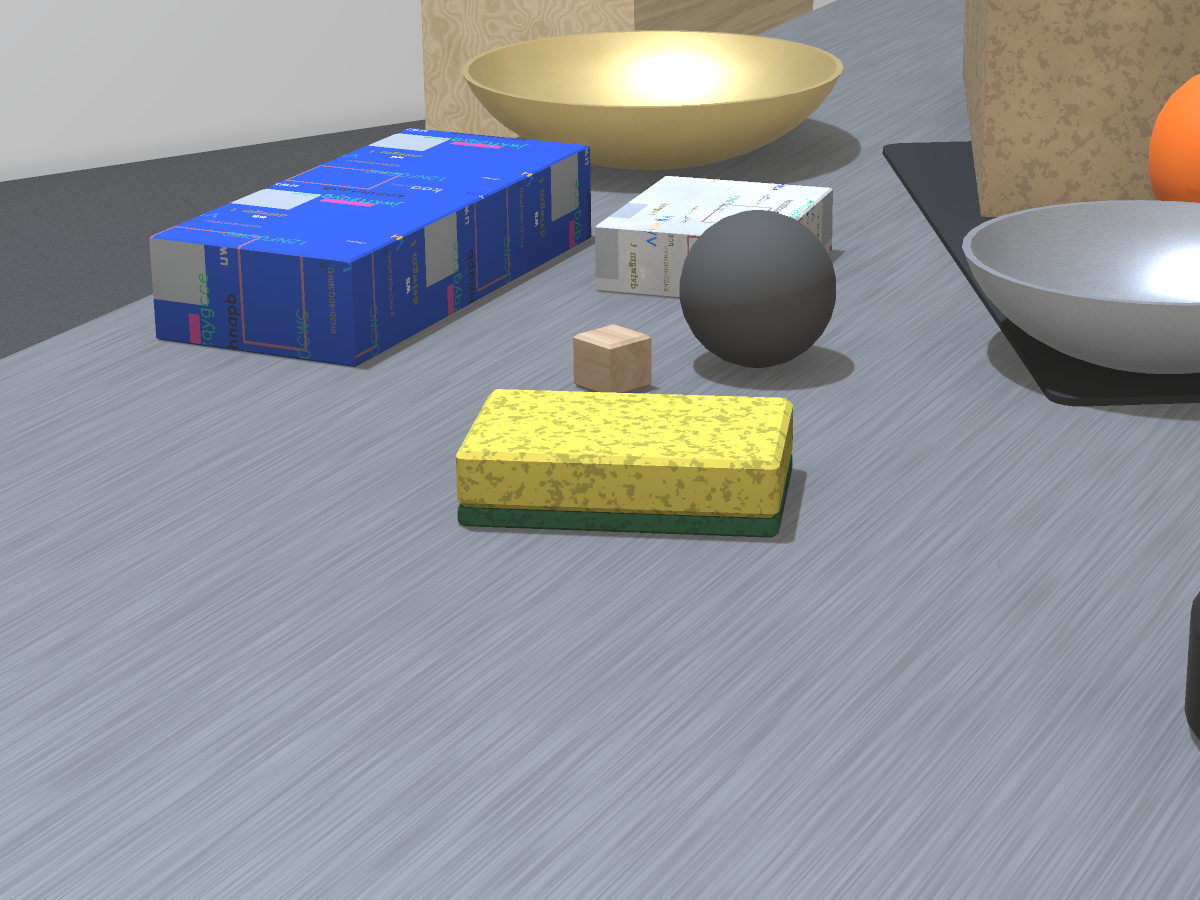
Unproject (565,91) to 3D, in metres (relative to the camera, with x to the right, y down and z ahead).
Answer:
(-0.017, -0.179, 1.366)

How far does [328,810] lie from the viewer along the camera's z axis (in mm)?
665

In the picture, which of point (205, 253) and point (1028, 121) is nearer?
point (205, 253)

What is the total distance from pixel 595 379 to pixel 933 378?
12.2cm

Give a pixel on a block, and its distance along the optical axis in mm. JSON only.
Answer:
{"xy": [612, 360], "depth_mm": 957}

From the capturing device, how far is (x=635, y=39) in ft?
4.55

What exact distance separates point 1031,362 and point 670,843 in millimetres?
386

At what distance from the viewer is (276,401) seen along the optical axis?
963 millimetres

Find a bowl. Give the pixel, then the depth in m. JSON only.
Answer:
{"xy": [654, 82], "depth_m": 1.380}

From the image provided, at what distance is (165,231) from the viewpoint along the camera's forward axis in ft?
3.37

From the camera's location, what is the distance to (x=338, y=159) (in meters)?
1.13

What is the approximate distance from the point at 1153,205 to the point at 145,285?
114.34 inches

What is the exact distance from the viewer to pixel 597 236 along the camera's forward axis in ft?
3.55

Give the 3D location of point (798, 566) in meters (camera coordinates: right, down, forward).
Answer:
(0.059, 0.035, 0.811)

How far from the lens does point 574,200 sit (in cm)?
114.6

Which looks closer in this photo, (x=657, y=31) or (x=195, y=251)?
(x=195, y=251)

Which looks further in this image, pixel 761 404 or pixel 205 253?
pixel 205 253

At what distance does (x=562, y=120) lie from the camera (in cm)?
123.7

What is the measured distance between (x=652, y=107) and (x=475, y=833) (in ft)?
2.03
